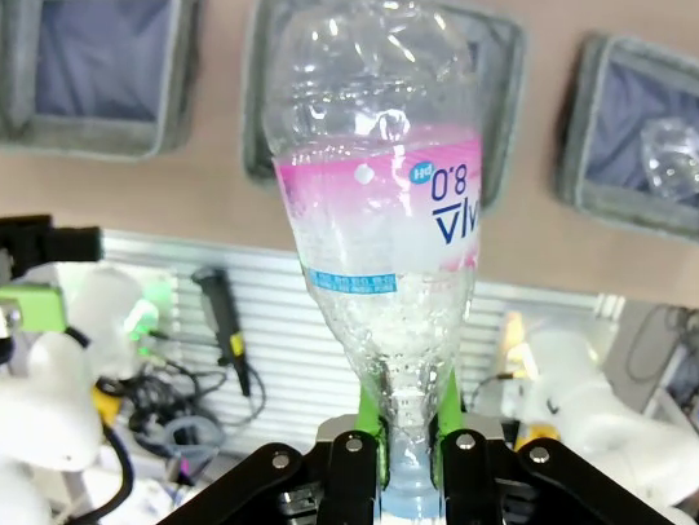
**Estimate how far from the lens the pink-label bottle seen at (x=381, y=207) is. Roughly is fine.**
Measured from the camera, the pink-label bottle seen at (x=381, y=207) is 4 in away.

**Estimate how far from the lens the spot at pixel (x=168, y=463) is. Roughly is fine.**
Measured from the camera, the spot at pixel (x=168, y=463) is 37 in away.

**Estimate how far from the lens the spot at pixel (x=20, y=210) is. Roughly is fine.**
Measured from the camera, the spot at pixel (x=20, y=210) is 23 in away.

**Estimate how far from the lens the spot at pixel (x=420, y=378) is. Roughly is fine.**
Measured from the camera, the spot at pixel (x=420, y=378) is 4 in away.

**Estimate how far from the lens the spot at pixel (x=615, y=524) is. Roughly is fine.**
Measured from the camera, the spot at pixel (x=615, y=524) is 3 in away.

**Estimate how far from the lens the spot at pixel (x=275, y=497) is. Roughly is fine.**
Measured from the camera, the spot at pixel (x=275, y=497) is 4 in away.

